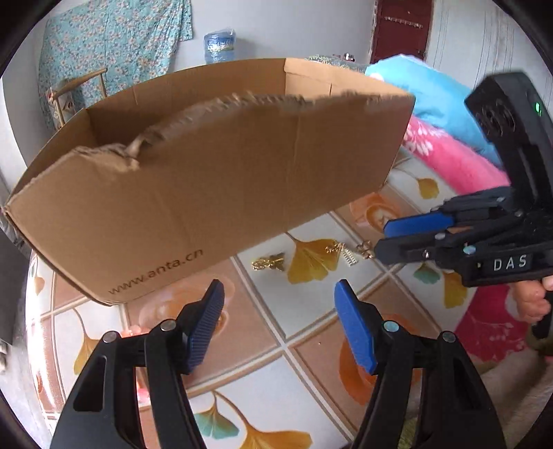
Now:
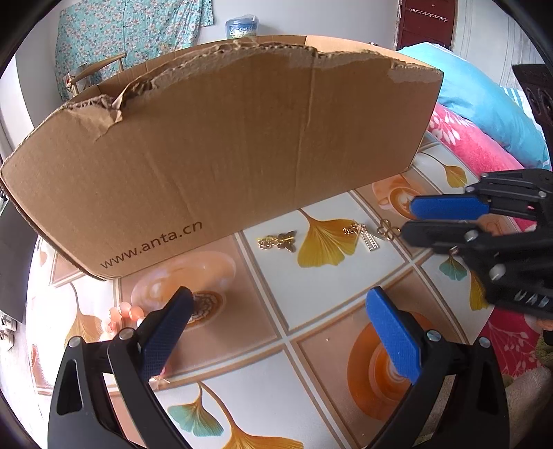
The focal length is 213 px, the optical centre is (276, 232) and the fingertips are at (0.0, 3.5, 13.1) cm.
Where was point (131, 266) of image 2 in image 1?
[137, 291]
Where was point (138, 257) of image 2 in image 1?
[144, 283]
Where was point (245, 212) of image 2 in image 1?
[239, 239]
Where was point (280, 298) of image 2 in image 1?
[276, 311]
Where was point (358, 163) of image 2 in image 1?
[337, 188]
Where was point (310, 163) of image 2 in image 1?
[296, 192]
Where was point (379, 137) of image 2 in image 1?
[355, 164]
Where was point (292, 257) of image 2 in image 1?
[283, 275]
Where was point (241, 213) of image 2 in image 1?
[236, 240]
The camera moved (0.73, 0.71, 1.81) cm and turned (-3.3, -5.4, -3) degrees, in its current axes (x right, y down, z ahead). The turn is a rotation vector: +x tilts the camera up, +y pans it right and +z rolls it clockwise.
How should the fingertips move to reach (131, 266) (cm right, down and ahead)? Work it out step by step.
Match in image 1: (137, 291)
Lens distortion: large, but it has little effect on this depth
With the camera's turn undone = (137, 291) rotated by (3.3, 5.4, 3) degrees = (163, 269)
Disparity in x = 163 - 131 = 32 px
Pixels from centre = 163 - 276 = -113 px
Depth = (focal length * move right - pixels from centre * move ahead) / disparity = (213 * 0.73 - (-113) * 1.81) / 32 = (155.49 - (-204.53)) / 32 = 360.02 / 32 = 11.3 cm
Right of the camera ≈ -9.4 cm
Down from the camera ≈ 2.2 cm
From the fingertips = (right, down, depth) - fingertips = (-9.4, 2.2, 11.3) - (0.0, 3.5, 13.1) = (-9.4, -1.3, -1.8) cm
Between the fingers? no
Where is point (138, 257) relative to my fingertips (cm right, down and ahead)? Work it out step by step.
Match in image 1: (144, 283)
Lens distortion: large, but it has little effect on this depth
With the camera's turn undone = (144, 283) rotated by (3.3, 5.4, 3) degrees = (170, 262)
Disparity in x = 170 - 138 = 32 px
Pixels from centre = 170 - 276 = -106 px
Depth = (focal length * move right - pixels from centre * move ahead) / disparity = (213 * 0.73 - (-106) * 1.81) / 32 = (155.49 - (-191.86)) / 32 = 347.35 / 32 = 10.9 cm
Right of the camera ≈ -8.4 cm
Down from the camera ≈ 1.5 cm
From the fingertips = (right, down, depth) - fingertips = (-8.4, 1.5, 10.9) - (0.0, 3.5, 13.1) = (-8.4, -2.0, -2.2) cm
Between the fingers? no
